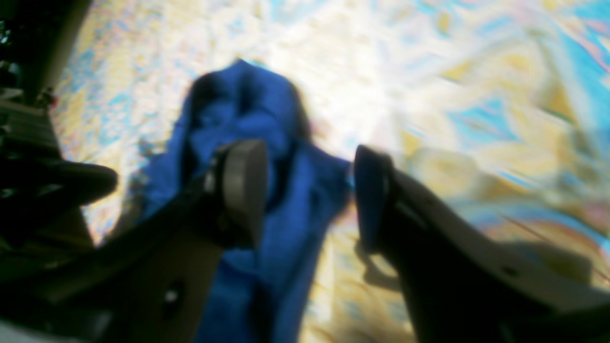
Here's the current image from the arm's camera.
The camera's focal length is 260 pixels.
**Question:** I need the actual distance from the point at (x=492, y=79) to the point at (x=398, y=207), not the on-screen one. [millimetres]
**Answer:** Somewhere around 114 millimetres.

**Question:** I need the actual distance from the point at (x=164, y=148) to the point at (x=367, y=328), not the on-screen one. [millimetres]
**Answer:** Somewhere around 282 millimetres.

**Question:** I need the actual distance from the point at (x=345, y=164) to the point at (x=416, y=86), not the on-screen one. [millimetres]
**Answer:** Somewhere around 66 millimetres.

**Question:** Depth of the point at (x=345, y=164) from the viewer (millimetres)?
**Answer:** Depth: 175 millimetres.

